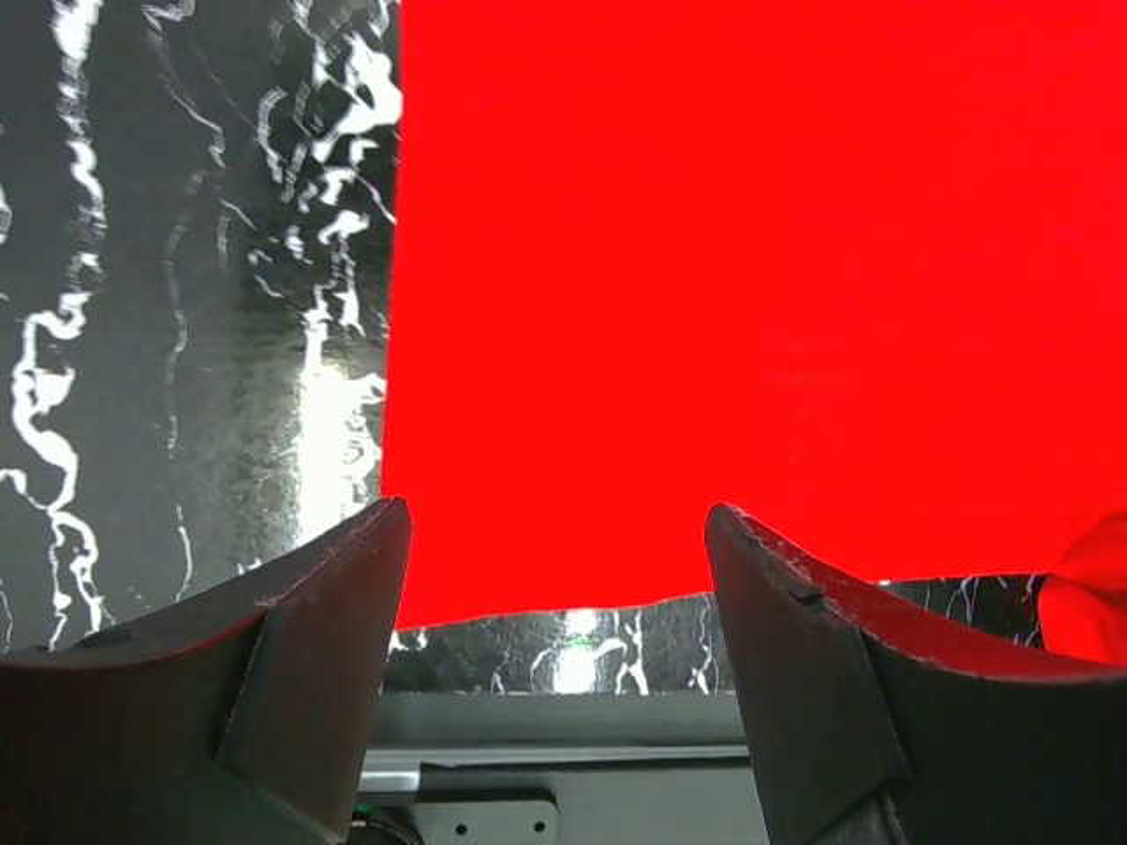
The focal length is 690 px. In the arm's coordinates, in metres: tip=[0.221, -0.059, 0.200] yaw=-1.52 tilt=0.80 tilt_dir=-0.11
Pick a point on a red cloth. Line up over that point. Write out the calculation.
Red cloth: at (780, 259)
Where the gripper would land: (496, 436)
Gap right in the image ≈ 0.143 m
Gap up in the image ≈ 0.092 m
Image right, in the arm's axes = (cos(yaw), sin(yaw)) = (cos(-1.52), sin(-1.52)) = (0.051, -0.999)
Image up, in the arm's axes = (-sin(yaw), cos(yaw)) = (0.999, 0.051)
Move = gap right × image right + gap up × image up = 0.143 × (0.051, -0.999) + 0.092 × (0.999, 0.051) = (0.099, -0.138) m
Target = tip + move = (0.221, -0.059) + (0.099, -0.138) = (0.320, -0.197) m
Length of the move = √(0.099² + (-0.138)²) = 0.170 m
Lined up already (within 0.02 m)? 0.170 ≥ 0.02, so no
